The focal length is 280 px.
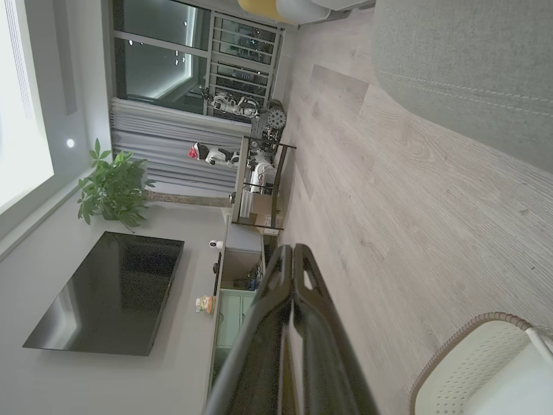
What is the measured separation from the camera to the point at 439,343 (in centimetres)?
63.6

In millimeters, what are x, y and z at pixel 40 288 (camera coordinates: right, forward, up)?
(-1809, 2258, -621)

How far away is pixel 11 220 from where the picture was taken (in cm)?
279.8

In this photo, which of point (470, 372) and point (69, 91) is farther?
point (69, 91)

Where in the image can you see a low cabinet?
(237,313)

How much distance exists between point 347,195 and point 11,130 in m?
3.245

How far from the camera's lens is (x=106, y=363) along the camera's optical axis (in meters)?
1.852

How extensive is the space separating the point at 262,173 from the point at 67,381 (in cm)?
236.9

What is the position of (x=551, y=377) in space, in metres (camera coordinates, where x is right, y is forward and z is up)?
(0.373, 0.360, -0.231)

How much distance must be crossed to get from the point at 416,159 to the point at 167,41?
12.752 ft

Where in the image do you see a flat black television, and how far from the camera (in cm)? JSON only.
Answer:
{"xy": [107, 294], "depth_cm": 220.3}

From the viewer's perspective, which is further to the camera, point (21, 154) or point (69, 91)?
point (69, 91)

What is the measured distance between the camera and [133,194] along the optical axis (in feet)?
10.053

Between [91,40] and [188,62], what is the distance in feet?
3.548

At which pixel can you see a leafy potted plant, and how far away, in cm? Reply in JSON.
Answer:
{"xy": [113, 190], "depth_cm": 298.6}

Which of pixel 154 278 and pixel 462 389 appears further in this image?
pixel 154 278

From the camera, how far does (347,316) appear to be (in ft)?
3.699

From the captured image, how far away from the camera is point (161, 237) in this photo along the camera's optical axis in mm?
2956

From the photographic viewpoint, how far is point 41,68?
3026 mm

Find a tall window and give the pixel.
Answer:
[153,64]

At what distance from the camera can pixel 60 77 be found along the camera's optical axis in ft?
10.796
